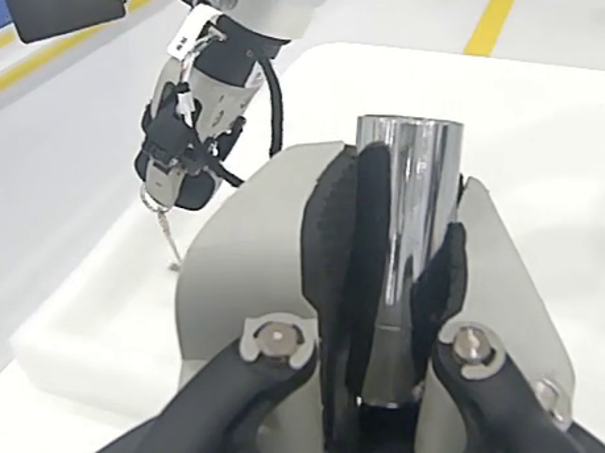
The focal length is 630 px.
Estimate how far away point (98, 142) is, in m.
1.92
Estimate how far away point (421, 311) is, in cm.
11.4
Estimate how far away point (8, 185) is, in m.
1.76
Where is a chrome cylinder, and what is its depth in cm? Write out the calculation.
Position in the image: (421, 148)
Edge pixels: (390, 405), (410, 118)
Span in pixels = sqrt((410 - 390)^2 + (405 - 118)^2) = 288 px
Actual span ≈ 5.2 cm
Depth = focal length * actual span / span in pixels = 630 * 5.2 / 288 = 11.4 cm
